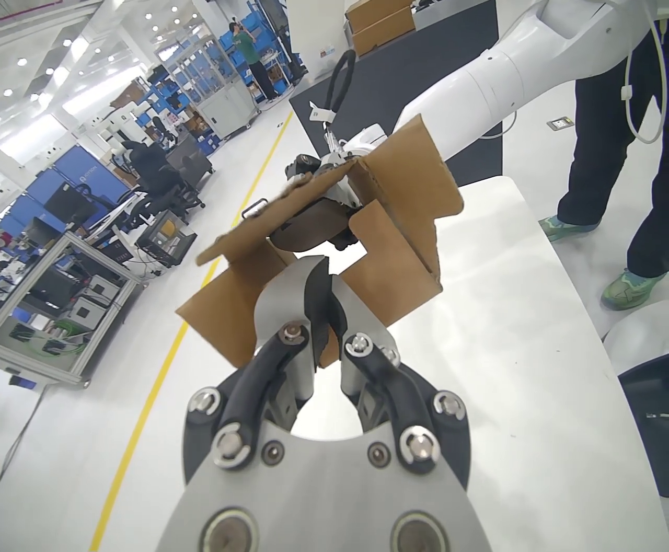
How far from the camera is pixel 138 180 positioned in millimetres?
3420

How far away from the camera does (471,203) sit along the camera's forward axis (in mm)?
526

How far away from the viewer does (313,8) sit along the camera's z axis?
0.78 meters

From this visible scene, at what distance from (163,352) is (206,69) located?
5.82 metres

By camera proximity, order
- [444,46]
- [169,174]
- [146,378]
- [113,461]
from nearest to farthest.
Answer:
1. [444,46]
2. [113,461]
3. [146,378]
4. [169,174]

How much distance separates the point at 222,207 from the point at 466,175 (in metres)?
2.82

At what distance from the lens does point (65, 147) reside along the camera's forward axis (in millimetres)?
5073

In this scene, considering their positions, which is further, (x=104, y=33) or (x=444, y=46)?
(x=104, y=33)

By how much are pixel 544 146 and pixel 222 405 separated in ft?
6.66

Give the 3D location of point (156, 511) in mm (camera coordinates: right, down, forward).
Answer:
(-871, 1191, 1168)

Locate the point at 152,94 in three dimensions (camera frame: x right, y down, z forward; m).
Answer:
(-4.129, -4.383, 5.570)

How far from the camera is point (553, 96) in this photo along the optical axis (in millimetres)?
1583

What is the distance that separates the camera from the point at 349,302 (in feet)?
0.37

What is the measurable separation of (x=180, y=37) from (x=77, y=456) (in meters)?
7.28

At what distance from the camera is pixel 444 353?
38.6 cm

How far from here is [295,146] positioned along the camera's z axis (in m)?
3.22

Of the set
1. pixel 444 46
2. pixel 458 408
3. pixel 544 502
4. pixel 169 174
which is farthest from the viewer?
pixel 169 174

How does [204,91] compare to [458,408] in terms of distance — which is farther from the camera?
[204,91]

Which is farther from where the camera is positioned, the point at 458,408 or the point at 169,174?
the point at 169,174

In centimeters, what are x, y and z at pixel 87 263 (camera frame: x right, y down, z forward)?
(-259.4, -17.3, 257.6)

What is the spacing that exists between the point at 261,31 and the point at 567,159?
21.778 ft

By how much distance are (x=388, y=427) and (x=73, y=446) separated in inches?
113.95

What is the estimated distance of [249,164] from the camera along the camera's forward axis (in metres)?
3.68
